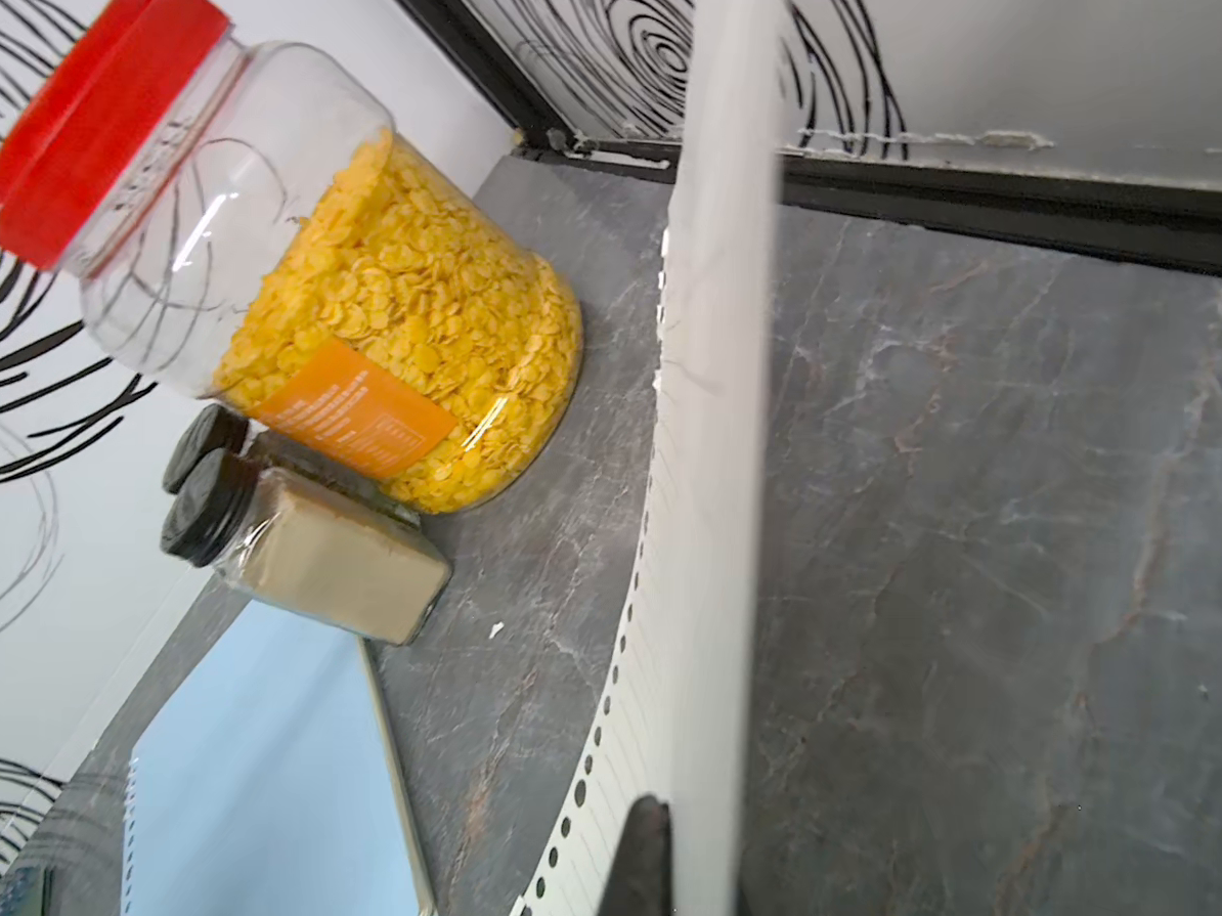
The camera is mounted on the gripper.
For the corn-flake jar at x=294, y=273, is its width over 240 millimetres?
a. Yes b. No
b
